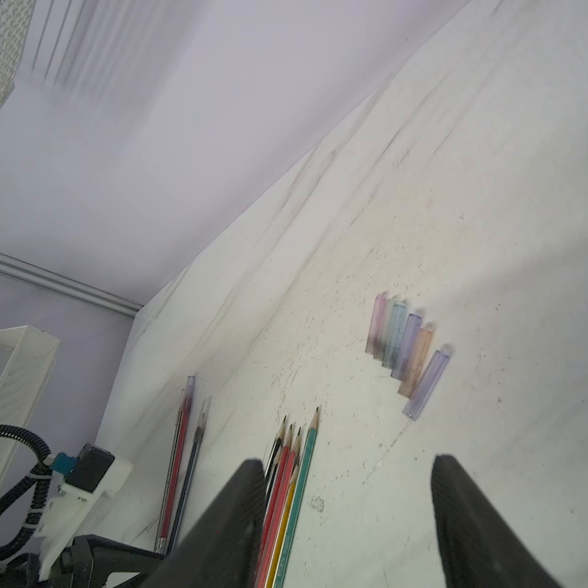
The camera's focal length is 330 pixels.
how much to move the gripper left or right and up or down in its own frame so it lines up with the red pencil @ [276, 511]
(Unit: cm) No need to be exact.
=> 6 to the left, 19 down
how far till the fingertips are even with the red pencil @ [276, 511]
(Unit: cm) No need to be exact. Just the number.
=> 10
